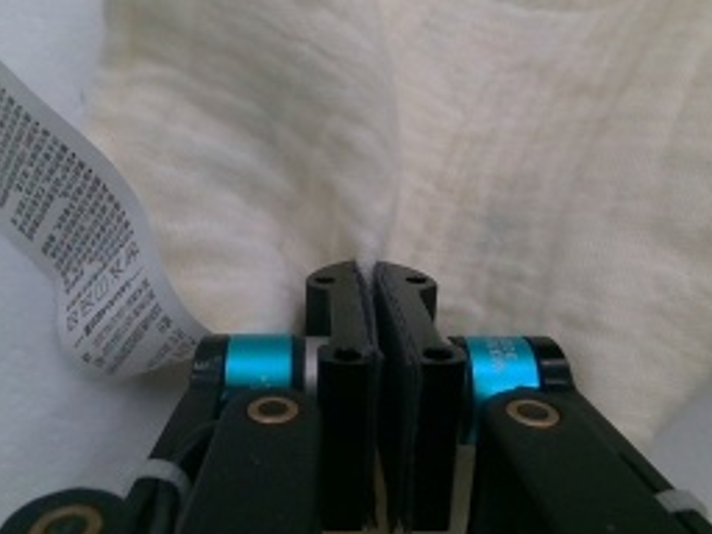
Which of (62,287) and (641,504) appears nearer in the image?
(641,504)

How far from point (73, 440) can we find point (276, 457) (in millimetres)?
58

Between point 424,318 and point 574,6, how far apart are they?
11.0 centimetres

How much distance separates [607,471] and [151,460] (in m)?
0.048

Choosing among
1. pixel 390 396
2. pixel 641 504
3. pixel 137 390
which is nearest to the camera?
pixel 641 504

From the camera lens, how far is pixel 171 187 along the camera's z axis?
97 mm

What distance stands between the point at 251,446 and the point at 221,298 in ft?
0.120

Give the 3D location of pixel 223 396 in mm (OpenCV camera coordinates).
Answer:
(-17, 17, 78)

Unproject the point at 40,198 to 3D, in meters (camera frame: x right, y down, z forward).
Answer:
(-0.049, -0.011, 0.090)

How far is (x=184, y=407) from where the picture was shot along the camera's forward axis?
74mm

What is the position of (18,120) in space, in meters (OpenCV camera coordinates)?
(-0.051, -0.022, 0.088)

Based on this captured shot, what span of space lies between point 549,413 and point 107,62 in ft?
0.330

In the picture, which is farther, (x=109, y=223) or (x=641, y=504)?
(x=109, y=223)

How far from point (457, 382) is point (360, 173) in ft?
0.144

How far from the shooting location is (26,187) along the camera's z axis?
0.299 ft

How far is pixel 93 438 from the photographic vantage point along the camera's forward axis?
0.334 ft

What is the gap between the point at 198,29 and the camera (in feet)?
0.334

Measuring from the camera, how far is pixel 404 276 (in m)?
0.096

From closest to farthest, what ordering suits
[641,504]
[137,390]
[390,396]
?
[641,504] → [390,396] → [137,390]

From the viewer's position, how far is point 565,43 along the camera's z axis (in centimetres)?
15.1

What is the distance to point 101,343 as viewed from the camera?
0.329ft

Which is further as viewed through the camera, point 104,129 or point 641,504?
point 104,129

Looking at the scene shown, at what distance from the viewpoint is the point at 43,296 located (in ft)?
0.355
